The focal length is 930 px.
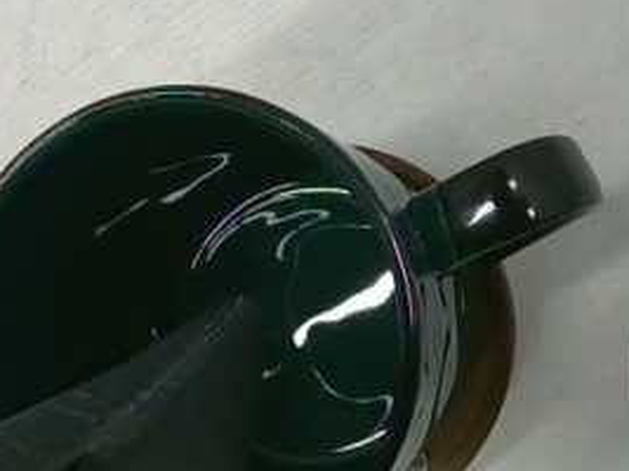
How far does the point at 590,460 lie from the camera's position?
0.24 metres

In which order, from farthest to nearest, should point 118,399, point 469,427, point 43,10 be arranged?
point 43,10
point 469,427
point 118,399

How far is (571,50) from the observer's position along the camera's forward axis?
0.25 m

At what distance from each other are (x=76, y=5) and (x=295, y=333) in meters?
0.14

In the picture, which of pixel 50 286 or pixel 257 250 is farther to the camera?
pixel 257 250

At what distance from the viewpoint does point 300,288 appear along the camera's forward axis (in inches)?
9.41

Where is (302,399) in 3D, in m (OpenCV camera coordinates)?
(-0.002, 0.041, 0.239)

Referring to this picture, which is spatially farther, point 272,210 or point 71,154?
point 272,210

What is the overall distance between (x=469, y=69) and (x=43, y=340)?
13.8cm

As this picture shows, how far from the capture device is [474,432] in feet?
0.75

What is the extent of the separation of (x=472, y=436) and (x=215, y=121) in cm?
10.8

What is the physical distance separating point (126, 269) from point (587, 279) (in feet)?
0.40

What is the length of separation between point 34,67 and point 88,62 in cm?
1.9

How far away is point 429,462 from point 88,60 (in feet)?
0.54

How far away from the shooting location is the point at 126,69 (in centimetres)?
29.8

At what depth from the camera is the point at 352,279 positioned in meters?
0.24

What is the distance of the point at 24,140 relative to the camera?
307 mm

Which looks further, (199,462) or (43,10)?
(43,10)

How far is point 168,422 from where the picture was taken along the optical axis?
107mm

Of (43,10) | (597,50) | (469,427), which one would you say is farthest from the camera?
(43,10)

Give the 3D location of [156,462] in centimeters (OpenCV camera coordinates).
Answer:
(-1.7, 2.4, 10.4)

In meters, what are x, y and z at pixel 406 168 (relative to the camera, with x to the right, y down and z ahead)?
(0.026, -0.019, 0.262)

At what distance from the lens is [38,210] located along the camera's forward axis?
0.18 metres
